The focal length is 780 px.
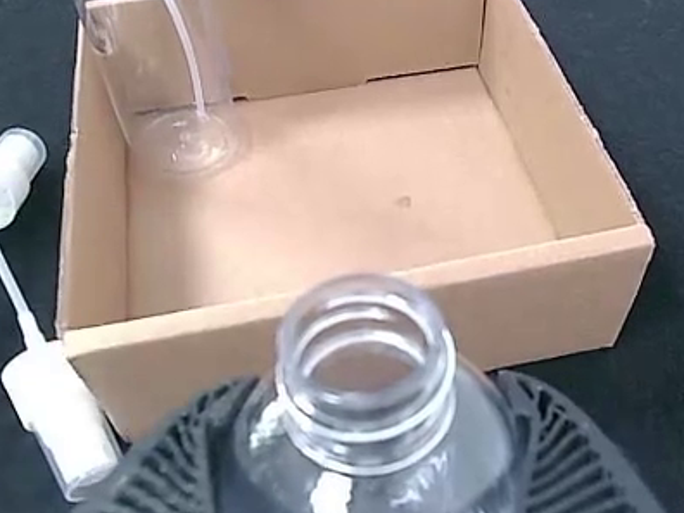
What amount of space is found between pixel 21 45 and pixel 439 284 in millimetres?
223

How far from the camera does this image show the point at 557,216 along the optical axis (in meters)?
0.25

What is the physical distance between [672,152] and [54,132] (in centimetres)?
22.5

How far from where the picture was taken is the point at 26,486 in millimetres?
224

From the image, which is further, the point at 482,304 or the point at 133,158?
the point at 133,158

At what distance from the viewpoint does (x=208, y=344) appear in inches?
7.57

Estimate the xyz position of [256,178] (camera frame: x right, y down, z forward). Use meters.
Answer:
(-0.030, -0.028, 0.281)

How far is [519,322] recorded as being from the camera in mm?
210

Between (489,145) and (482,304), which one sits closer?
(482,304)

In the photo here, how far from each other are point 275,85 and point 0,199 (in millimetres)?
103

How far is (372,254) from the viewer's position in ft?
0.84

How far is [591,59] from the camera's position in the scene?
303 mm

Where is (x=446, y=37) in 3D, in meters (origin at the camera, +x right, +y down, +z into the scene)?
(0.039, -0.083, 0.293)

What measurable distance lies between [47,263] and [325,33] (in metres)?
0.12

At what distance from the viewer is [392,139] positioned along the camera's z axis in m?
0.28

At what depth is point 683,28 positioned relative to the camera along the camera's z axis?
1.017ft

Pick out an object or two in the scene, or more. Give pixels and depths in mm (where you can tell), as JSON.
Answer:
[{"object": "uncapped bottle", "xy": [370, 361]}, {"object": "cardboard box", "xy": [548, 147], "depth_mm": 248}]

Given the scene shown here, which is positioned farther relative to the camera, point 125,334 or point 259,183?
point 259,183
